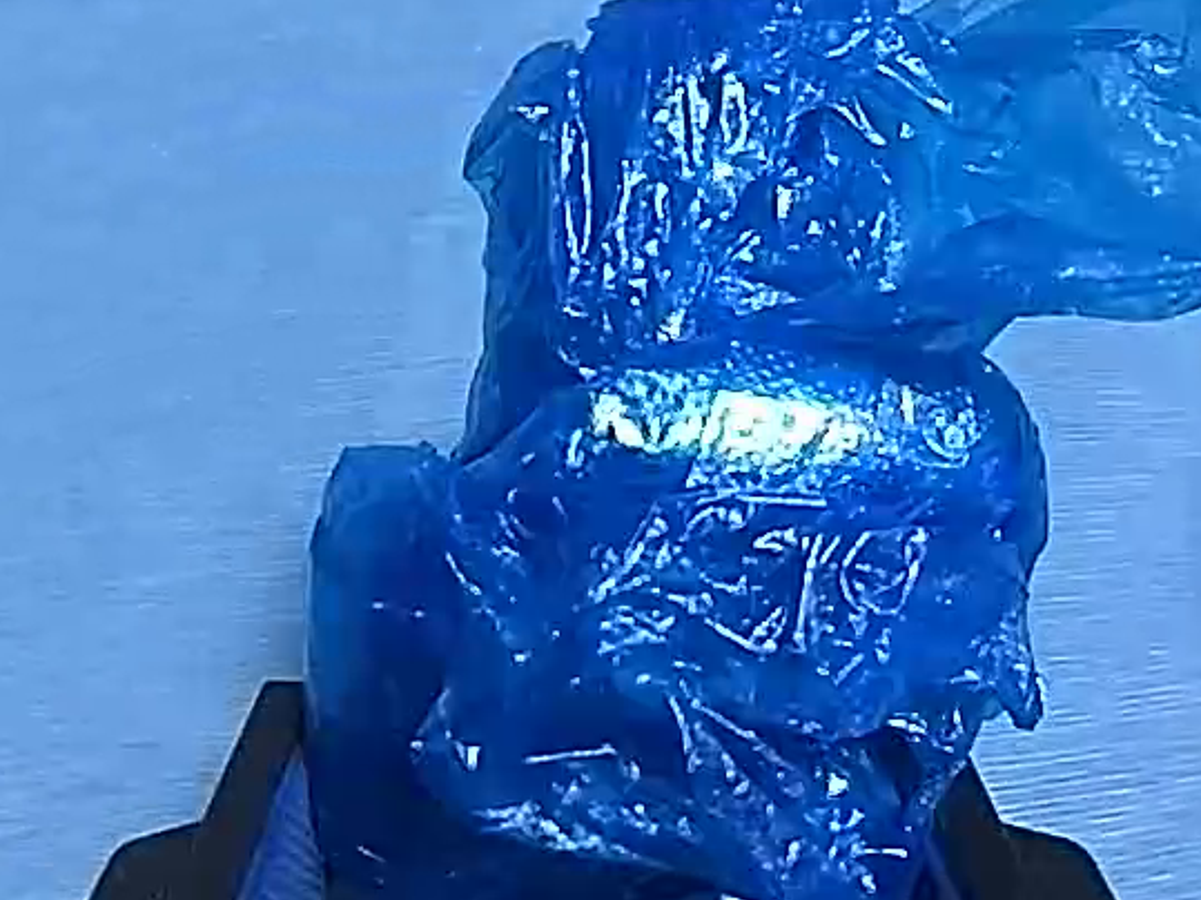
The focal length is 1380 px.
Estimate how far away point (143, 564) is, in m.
0.20
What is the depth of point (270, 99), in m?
0.26
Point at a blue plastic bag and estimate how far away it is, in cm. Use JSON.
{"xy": [656, 664], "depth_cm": 9.6}
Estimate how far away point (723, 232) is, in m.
0.11
